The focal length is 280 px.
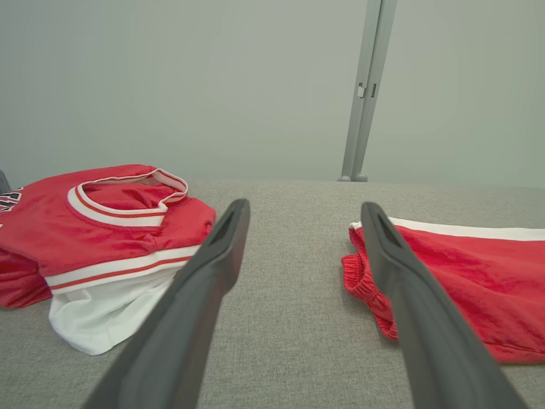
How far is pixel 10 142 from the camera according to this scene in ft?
2.30

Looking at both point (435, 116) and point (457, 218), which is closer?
point (457, 218)

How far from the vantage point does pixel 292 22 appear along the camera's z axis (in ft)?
1.91

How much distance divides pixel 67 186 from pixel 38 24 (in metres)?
0.52

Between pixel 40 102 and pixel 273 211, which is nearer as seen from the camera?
pixel 273 211

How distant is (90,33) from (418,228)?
0.73 m

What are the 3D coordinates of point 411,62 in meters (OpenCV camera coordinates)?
(0.337, -0.345, 0.634)

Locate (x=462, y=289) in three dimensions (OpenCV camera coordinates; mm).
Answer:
(150, 68, 208)

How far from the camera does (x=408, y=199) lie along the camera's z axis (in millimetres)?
416

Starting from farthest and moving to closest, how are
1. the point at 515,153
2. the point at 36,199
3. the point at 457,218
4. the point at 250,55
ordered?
1. the point at 515,153
2. the point at 250,55
3. the point at 457,218
4. the point at 36,199

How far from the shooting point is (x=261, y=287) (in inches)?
10.09

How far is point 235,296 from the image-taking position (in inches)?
9.74

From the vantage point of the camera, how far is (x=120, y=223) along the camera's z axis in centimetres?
26.6

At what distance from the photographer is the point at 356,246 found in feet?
0.93

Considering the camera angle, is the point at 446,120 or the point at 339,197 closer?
the point at 339,197

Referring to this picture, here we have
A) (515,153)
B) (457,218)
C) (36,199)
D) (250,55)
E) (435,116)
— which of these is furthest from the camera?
(515,153)

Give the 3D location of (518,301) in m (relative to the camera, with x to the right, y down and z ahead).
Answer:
(0.198, 0.079, 0.206)

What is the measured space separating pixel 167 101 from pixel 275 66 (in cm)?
26.5

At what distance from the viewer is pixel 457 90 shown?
66.7 cm

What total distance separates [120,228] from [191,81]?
0.48 meters

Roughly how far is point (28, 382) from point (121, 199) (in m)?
0.16

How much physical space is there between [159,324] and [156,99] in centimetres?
70.0

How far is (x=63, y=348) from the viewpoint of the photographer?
0.21 meters
